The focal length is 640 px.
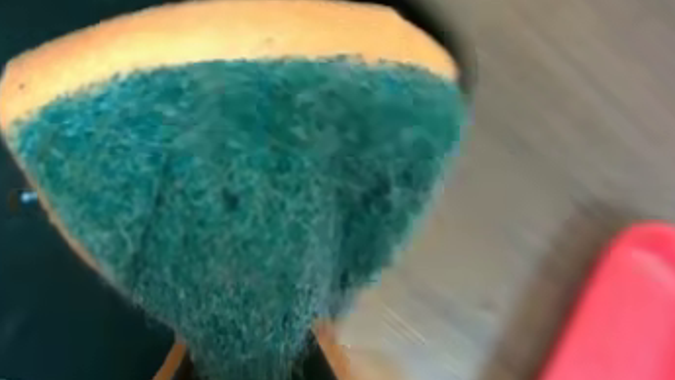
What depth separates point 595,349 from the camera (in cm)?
35.8

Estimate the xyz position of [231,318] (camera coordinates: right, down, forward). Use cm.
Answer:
(-1.2, 1.5, 7.4)

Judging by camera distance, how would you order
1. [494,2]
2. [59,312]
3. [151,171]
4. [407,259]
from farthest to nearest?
[494,2] → [407,259] → [59,312] → [151,171]

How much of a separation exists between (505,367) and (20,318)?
22.8cm

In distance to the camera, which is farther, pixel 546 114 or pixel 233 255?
pixel 546 114

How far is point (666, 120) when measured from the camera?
1.297ft

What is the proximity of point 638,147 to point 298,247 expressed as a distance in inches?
14.09

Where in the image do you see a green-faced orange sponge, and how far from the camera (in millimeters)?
[239, 175], 69 millimeters

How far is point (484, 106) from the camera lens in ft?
1.080

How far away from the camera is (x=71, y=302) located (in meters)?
0.228

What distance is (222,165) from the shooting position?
0.069 metres

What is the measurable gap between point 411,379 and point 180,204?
255mm

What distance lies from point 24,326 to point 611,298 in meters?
0.295

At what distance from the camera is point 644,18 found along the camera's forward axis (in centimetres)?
39.0

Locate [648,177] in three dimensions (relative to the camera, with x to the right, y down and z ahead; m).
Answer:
(0.176, -0.008, 0.387)

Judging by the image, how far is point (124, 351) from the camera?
23.8cm

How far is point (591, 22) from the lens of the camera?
1.209 feet

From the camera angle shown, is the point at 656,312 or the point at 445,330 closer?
the point at 445,330
